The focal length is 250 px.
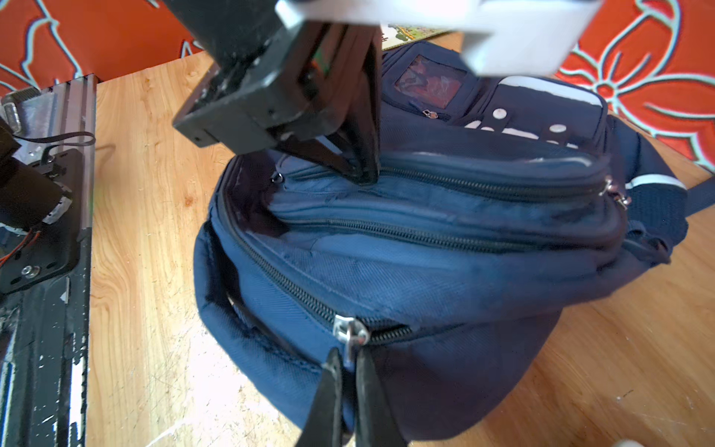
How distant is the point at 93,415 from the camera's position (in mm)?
220

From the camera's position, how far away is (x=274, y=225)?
16.6cm

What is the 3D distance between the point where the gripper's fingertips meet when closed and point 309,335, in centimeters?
2.4

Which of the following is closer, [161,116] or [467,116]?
[467,116]

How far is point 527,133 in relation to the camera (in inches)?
10.88

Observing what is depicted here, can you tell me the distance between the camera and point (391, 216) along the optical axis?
0.142 metres

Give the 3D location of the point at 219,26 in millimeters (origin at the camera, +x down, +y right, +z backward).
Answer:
(-62, -45, -87)

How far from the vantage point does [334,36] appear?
0.091m

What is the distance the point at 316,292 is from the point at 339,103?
0.245 ft

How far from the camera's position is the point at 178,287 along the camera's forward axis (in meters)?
0.273

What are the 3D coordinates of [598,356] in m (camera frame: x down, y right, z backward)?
(0.118, 0.222, -0.222)

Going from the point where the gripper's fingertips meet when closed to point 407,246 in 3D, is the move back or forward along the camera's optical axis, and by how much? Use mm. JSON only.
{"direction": "forward", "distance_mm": 34}

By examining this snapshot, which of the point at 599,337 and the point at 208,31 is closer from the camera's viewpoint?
the point at 208,31

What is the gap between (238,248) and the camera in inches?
5.38

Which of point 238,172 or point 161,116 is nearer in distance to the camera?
point 238,172

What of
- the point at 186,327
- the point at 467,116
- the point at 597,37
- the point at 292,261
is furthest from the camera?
the point at 597,37

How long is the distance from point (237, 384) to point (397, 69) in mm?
403

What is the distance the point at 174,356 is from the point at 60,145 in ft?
1.184

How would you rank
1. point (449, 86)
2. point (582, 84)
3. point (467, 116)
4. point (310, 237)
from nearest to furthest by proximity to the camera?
1. point (310, 237)
2. point (467, 116)
3. point (449, 86)
4. point (582, 84)

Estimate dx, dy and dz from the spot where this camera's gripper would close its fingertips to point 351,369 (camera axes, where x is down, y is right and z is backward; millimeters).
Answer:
(-3, 2, 12)

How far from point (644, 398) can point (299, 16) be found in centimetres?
35.2

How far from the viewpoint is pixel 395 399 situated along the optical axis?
0.104 m

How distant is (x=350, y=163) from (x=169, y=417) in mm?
257

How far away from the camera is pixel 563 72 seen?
0.431m

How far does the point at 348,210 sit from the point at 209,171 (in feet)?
0.934

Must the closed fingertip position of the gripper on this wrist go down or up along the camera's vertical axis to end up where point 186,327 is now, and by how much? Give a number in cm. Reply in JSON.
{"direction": "down", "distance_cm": 5.5}

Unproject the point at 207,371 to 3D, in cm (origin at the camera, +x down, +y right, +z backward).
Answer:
(13.6, -13.1, -23.2)
